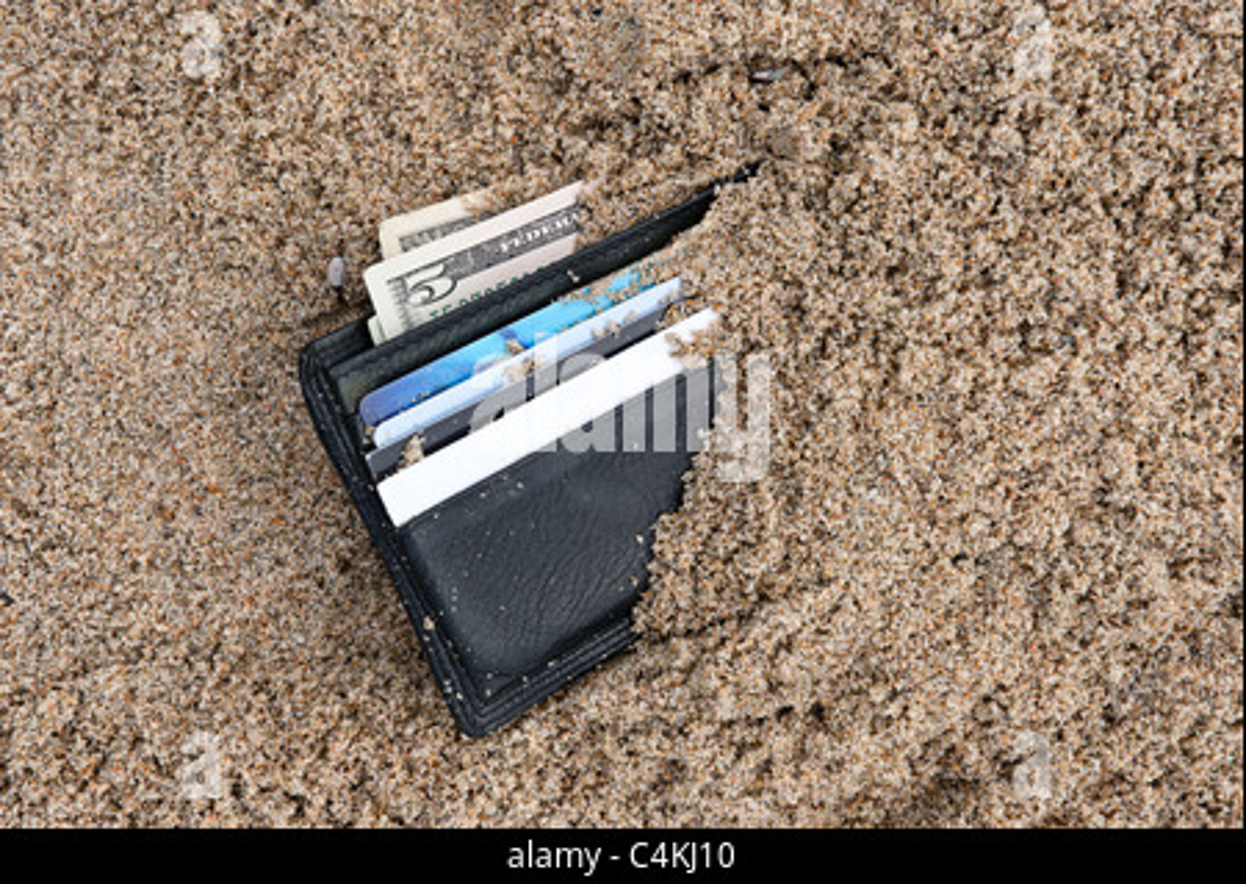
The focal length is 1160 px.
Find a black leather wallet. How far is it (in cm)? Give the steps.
Location: (521, 522)
Edge pixels: (505, 721), (527, 278)
Size in pixels = √((527 - 505)² + (721 - 278)²) = 444 px
Physical size ≈ 10.0 cm
Distance from the camera = focal length × physical size / size in pixels = 1160 × 10.0 / 444 = 26.1 cm
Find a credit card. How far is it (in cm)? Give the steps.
Location: (538, 422)
Edge pixels: (386, 508), (715, 317)
Size in pixels = √((715 - 386)² + (508 - 317)²) = 380 px
Physical size ≈ 8.4 cm
Distance from the camera = focal length × physical size / size in pixels = 1160 × 8.4 / 380 = 25.6 cm
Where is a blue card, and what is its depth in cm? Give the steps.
Location: (508, 342)
Edge pixels: (361, 414), (668, 259)
Size in pixels = √((668 - 361)² + (414 - 259)²) = 344 px
Physical size ≈ 7.8 cm
Distance from the camera = focal length × physical size / size in pixels = 1160 × 7.8 / 344 = 26.3 cm
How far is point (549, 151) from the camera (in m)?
0.283
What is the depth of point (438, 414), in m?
0.258
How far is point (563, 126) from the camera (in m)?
0.282
